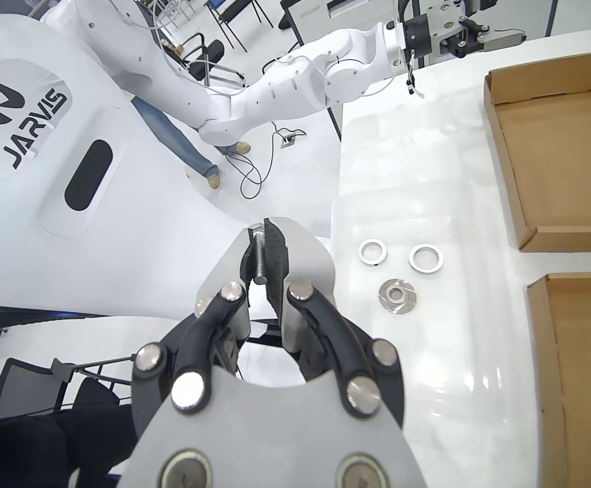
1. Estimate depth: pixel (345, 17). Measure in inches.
24.5
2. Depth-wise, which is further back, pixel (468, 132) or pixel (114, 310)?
pixel (468, 132)
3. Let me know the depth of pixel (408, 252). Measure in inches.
16.0
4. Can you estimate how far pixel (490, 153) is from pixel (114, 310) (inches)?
24.2
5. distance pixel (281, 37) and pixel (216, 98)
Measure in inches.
101.3
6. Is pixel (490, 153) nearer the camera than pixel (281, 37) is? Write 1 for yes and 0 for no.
1
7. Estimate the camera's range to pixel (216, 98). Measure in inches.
18.1
